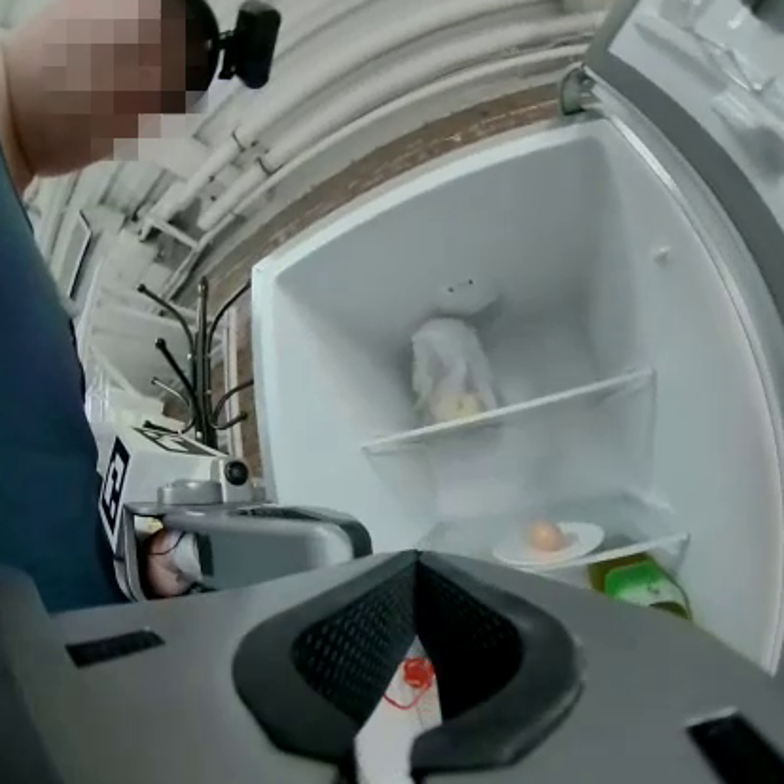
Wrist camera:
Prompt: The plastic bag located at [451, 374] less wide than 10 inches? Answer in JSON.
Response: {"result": true}

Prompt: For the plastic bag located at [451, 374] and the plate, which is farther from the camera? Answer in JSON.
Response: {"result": "plastic bag"}

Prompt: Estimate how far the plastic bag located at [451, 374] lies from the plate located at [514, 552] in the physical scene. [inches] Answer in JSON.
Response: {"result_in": 11.5}

